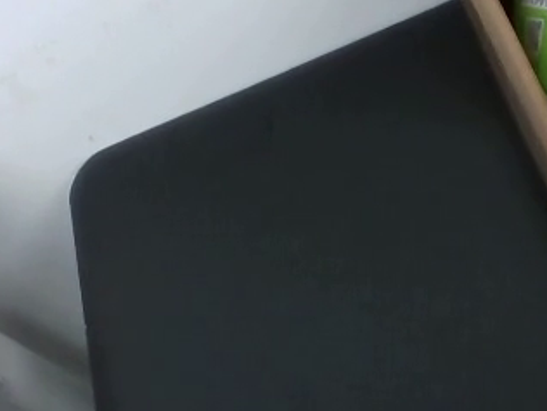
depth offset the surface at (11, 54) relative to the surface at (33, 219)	-4.9 inches
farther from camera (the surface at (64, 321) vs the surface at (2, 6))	The surface at (64, 321)
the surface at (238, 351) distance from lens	22.8 inches
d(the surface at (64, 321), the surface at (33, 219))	5.8 inches
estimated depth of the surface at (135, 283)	24.9 inches
